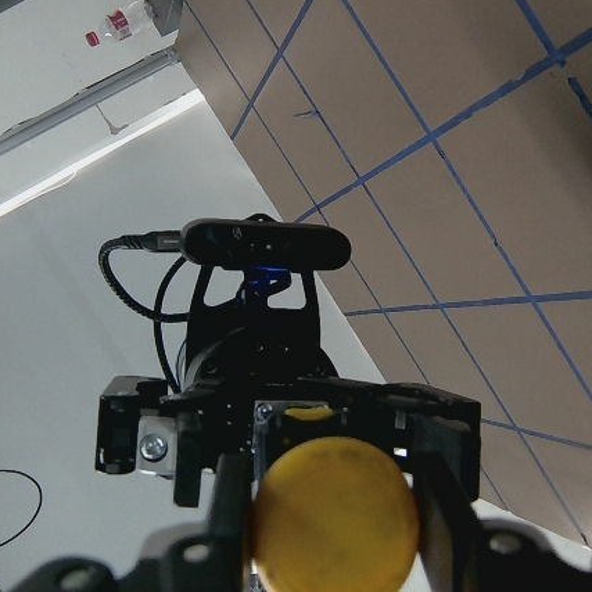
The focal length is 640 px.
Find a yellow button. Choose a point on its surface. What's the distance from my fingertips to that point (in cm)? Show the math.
Where the fingertips would meet: at (331, 491), depth ≈ 16.0 cm
Yellow button: at (334, 526), depth ≈ 13.7 cm
Ahead = object depth - fingertip depth = 13.7 - 16.0 = -2.3 cm
Right of the fingertips ≈ -0.1 cm
Down from the fingertips ≈ -0.1 cm
Distance = sqrt(ahead^2 + right^2 + down^2) = sqrt((-2.3)^2 + (-0.1)^2 + (-0.1)^2) = 2.3 cm
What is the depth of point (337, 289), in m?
1.423
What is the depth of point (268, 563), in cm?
13.4
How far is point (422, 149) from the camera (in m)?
0.824
